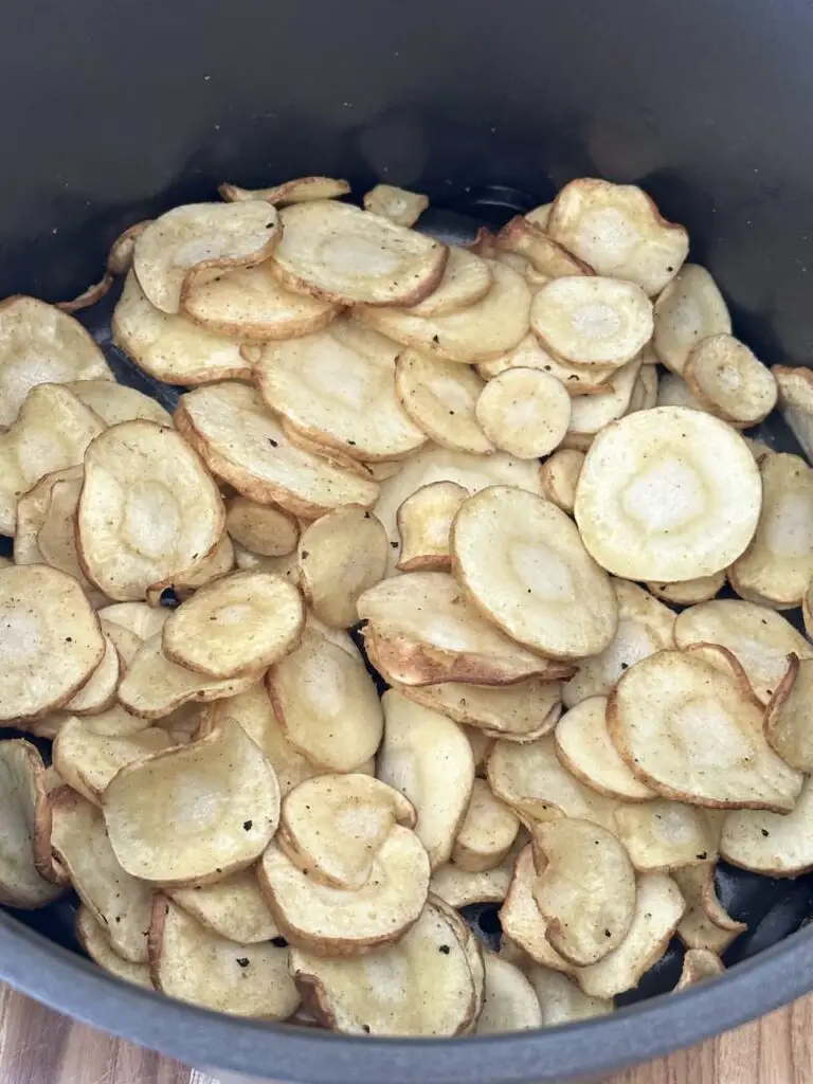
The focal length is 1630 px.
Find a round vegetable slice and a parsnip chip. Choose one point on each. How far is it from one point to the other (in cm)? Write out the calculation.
Round vegetable slice: pixel (698, 736), depth ≈ 36.4 cm
Parsnip chip: pixel (264, 454), depth ≈ 38.1 cm
Offset across the image ≈ 11.7 cm
Depth offset = 38.1 - 36.4 = 1.7 cm
Straight-line distance = sqrt(offset across the image^2 + depth offset^2) = sqrt(11.7^2 + 1.7^2) = 11.8 cm
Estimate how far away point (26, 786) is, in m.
0.352
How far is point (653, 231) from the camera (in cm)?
42.7
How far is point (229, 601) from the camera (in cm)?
36.4
